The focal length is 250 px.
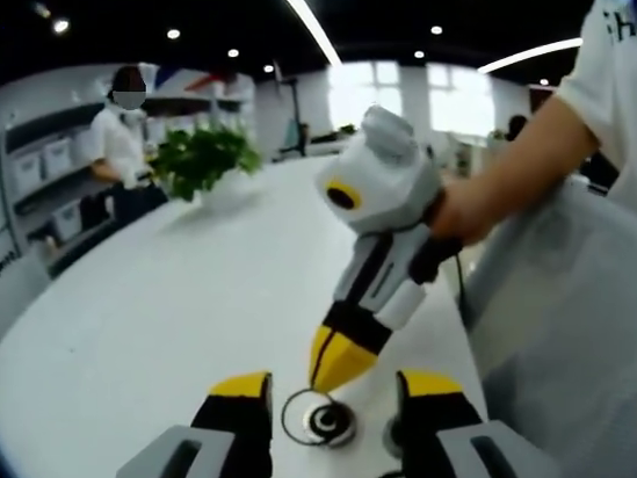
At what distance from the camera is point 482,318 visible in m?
0.234

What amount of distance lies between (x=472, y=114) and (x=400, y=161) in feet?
17.752

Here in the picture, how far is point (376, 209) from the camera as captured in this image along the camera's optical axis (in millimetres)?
161

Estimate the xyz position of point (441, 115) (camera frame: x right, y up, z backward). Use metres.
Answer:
(2.404, 2.522, -4.044)

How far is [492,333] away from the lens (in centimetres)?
21.0

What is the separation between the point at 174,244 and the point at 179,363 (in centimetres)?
42.7

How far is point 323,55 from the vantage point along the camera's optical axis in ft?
13.516

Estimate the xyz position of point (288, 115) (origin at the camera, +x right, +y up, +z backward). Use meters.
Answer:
(-0.618, 2.487, -4.497)

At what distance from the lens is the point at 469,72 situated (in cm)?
349.9

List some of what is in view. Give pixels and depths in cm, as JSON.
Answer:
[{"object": "metal wheel", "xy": [326, 421], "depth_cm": 14.8}]

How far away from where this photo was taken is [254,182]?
1.147 m

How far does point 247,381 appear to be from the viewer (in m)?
0.090

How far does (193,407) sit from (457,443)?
237mm

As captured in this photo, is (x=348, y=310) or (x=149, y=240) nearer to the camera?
(x=348, y=310)

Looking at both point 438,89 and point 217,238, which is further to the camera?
point 438,89

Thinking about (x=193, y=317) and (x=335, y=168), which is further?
(x=193, y=317)

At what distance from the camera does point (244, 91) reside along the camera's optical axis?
3919 mm

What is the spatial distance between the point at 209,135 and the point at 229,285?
532mm
